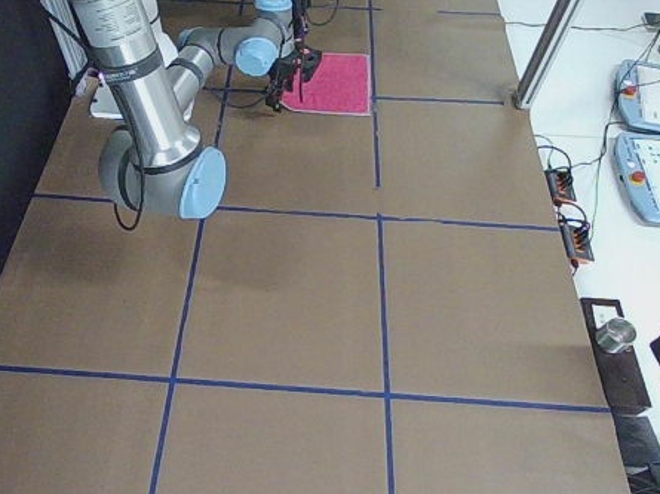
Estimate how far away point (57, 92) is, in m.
1.565
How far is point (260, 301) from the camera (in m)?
1.115
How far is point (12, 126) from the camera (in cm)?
132.2
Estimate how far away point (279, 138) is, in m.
1.381
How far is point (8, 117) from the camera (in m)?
1.298
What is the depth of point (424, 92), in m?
1.481
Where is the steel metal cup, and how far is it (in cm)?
(617, 336), 109.3 cm
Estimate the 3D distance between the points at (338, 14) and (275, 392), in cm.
120.1
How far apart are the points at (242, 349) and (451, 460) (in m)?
0.419
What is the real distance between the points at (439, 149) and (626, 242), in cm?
50.2
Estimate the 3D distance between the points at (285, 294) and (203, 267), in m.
0.184
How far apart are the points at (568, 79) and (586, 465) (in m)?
1.191
